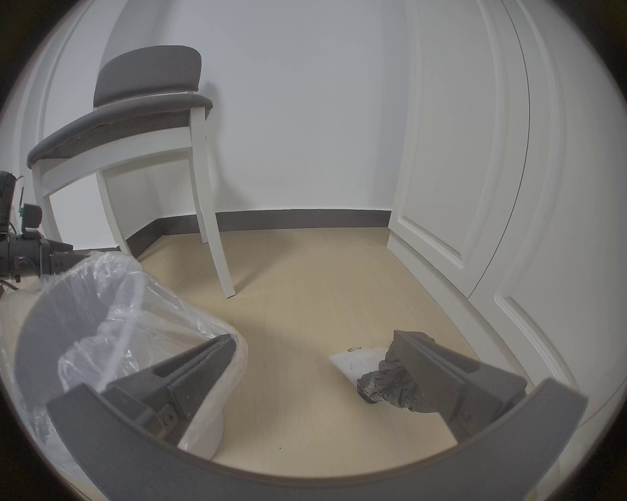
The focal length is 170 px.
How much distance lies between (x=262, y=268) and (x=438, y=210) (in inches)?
20.95

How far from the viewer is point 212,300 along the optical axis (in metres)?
0.39

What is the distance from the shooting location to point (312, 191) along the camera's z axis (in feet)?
2.37

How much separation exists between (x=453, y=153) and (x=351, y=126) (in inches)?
18.02

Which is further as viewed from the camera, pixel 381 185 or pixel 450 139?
pixel 381 185

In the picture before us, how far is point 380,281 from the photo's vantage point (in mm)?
484

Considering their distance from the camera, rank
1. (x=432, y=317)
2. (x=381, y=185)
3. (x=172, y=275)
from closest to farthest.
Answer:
(x=432, y=317)
(x=172, y=275)
(x=381, y=185)

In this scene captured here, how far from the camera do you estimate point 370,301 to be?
1.370 feet

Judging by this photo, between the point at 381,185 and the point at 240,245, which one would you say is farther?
the point at 381,185

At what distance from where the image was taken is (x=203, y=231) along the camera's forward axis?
2.026ft

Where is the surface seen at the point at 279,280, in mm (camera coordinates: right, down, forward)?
(-98, 83, 473)

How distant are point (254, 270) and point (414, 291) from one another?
490 mm

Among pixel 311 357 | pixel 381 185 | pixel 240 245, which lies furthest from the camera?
pixel 381 185

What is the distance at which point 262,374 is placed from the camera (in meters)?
0.25

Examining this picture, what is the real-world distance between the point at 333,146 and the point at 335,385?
775 mm

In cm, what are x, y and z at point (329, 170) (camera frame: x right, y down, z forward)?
(6.8, -35.1, 68.4)

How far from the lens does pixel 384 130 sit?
0.62 metres

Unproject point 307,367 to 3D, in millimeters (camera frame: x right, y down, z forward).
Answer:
(-11, 209, 269)

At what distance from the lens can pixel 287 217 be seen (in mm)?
760

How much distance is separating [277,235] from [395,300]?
52.5 centimetres

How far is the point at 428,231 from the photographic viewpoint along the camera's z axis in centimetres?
41.5

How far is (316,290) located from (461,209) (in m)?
0.41
